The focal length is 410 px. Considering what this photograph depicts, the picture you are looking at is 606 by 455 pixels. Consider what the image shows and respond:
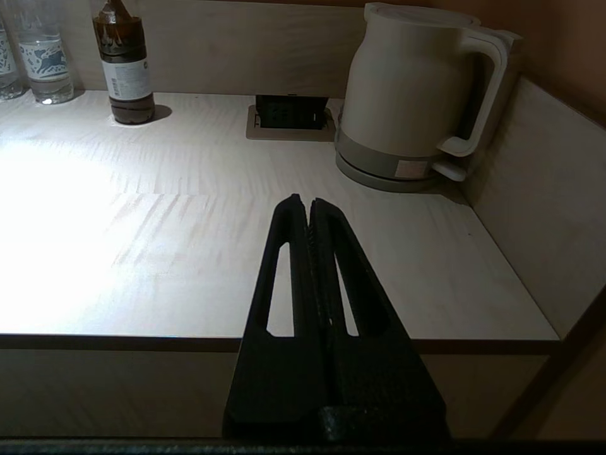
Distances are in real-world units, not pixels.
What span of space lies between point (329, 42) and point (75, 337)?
585 mm

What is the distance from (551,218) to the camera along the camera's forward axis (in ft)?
1.196

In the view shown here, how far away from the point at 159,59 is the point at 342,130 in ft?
1.213

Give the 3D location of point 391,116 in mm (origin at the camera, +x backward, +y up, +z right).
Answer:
(-455, 122, 97)

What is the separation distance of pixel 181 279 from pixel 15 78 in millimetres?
541

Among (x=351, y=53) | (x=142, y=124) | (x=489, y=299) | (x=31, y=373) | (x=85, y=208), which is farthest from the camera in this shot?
(x=351, y=53)

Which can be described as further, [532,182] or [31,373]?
[532,182]

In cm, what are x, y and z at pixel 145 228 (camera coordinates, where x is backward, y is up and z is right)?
(-41.7, -0.1, -16.5)

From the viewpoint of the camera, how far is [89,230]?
0.406 metres

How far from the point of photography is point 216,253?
0.397m

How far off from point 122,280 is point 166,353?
3.25 inches

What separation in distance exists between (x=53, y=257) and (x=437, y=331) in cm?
35.3

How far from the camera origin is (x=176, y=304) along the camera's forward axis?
34.3 centimetres

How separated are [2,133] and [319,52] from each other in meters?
0.500

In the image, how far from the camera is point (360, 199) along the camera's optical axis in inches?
19.29

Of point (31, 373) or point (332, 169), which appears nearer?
point (31, 373)

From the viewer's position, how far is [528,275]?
39.4 centimetres

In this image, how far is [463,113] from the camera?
1.559 ft

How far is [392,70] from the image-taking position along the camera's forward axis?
0.434m

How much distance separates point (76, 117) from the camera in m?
0.610

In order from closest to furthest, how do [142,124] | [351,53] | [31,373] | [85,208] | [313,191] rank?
[31,373] → [85,208] → [313,191] → [142,124] → [351,53]

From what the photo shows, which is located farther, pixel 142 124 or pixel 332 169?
pixel 142 124

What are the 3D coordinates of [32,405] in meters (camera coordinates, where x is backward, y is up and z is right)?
(-0.355, -0.162, -0.247)
